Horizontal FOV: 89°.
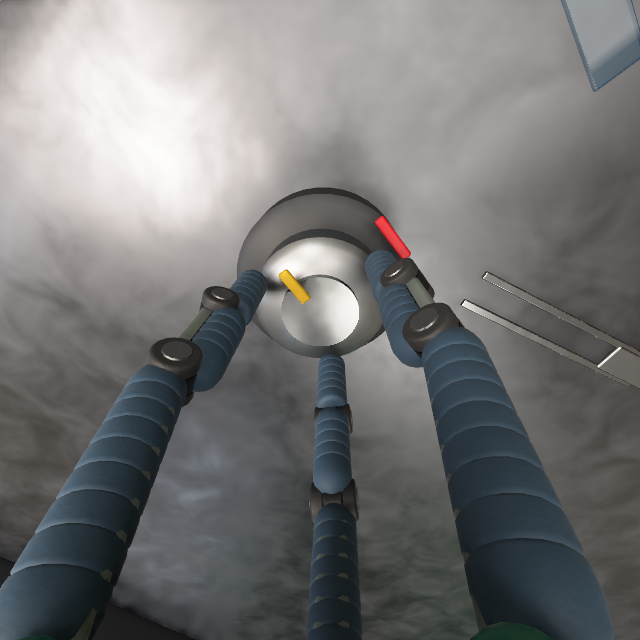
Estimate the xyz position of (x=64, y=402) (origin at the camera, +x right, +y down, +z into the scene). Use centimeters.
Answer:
(-24.2, 7.8, 30.5)

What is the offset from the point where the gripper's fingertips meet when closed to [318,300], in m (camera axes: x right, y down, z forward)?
(-0.001, -0.009, 0.002)

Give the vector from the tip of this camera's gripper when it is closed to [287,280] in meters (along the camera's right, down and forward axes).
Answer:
(-0.016, -0.018, -0.007)

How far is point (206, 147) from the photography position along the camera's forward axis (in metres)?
0.20

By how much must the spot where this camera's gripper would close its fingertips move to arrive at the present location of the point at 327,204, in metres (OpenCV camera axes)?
(0.004, -0.063, 0.013)

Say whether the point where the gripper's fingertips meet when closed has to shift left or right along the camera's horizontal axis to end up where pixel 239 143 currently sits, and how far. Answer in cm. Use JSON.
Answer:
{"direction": "left", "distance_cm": 4.9}

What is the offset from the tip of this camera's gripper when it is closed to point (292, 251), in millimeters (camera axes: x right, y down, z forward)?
(-14, -34, -2)

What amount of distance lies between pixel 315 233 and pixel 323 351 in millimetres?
68

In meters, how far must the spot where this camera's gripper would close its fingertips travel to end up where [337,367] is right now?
0.03

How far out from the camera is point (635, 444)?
1.004 ft

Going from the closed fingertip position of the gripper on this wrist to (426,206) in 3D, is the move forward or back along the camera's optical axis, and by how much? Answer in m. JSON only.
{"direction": "forward", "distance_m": 0.041}

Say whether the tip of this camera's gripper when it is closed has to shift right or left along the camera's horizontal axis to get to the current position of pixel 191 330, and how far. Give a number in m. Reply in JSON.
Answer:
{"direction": "left", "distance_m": 0.045}

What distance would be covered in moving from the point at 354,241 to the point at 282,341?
7.1 cm

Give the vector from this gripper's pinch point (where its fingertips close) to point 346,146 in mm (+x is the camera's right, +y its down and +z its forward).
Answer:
(16, -102, 26)

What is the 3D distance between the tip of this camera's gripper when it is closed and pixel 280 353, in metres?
0.11

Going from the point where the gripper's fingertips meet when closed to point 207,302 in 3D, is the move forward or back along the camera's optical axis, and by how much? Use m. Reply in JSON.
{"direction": "back", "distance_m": 0.039}

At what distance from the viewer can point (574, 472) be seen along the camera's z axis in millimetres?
329

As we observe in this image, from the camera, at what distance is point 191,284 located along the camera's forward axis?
24.1cm

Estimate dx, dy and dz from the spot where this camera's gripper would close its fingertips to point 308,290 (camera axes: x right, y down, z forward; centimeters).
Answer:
(-0.6, -1.4, -0.1)

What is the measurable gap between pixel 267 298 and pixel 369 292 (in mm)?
55
